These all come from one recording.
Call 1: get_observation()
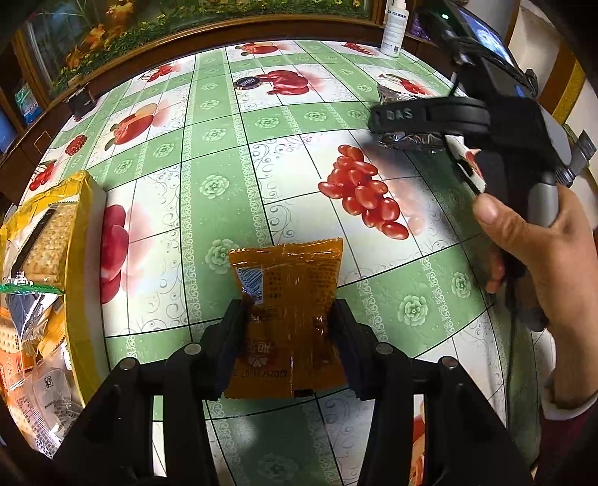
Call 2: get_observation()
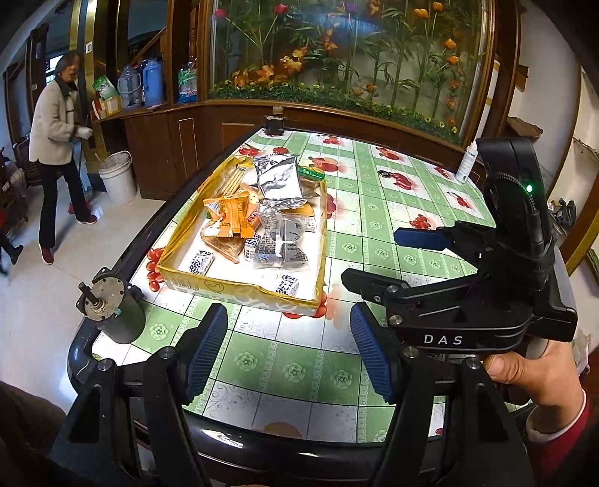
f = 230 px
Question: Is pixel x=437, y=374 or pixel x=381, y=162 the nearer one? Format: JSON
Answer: {"value": "pixel x=437, y=374"}

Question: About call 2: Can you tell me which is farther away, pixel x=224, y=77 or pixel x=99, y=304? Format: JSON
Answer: {"value": "pixel x=224, y=77"}

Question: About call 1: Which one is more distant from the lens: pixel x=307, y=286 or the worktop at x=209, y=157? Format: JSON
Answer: {"value": "worktop at x=209, y=157"}

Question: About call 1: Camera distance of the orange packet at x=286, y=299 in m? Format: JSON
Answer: {"value_m": 0.103}

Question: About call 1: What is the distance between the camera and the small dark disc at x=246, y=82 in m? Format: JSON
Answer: {"value_m": 0.238}

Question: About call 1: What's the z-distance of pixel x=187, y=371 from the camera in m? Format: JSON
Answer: {"value_m": 0.061}

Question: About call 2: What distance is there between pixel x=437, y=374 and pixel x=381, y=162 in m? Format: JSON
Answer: {"value_m": 0.643}

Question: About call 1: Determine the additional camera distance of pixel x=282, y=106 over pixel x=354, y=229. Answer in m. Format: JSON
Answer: {"value_m": 0.064}

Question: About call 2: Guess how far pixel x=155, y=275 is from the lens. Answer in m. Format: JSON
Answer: {"value_m": 0.266}

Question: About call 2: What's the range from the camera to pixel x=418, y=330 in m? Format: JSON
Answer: {"value_m": 0.095}

